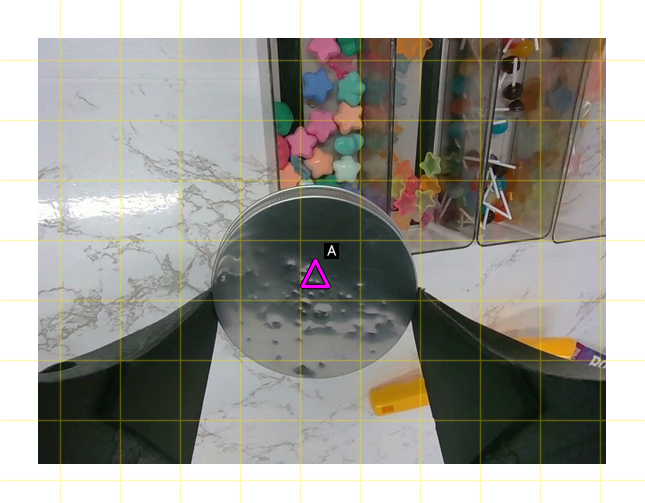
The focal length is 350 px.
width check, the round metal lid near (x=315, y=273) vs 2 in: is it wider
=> yes
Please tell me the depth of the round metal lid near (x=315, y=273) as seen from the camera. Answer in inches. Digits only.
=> 5
